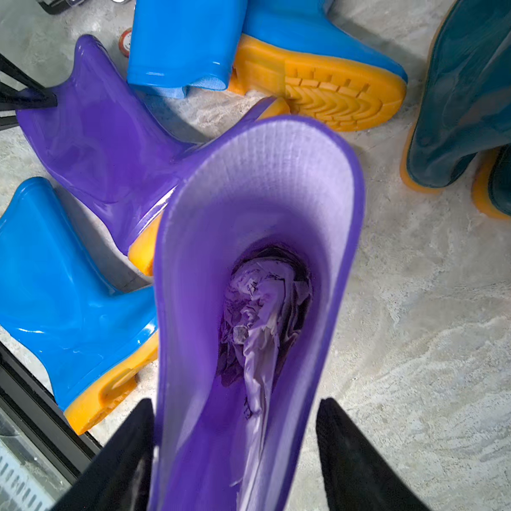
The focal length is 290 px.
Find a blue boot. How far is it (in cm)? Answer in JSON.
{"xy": [300, 61], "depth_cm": 28.2}
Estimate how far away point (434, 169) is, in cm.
27.3
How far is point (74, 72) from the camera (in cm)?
38.1
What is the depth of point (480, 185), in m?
0.310
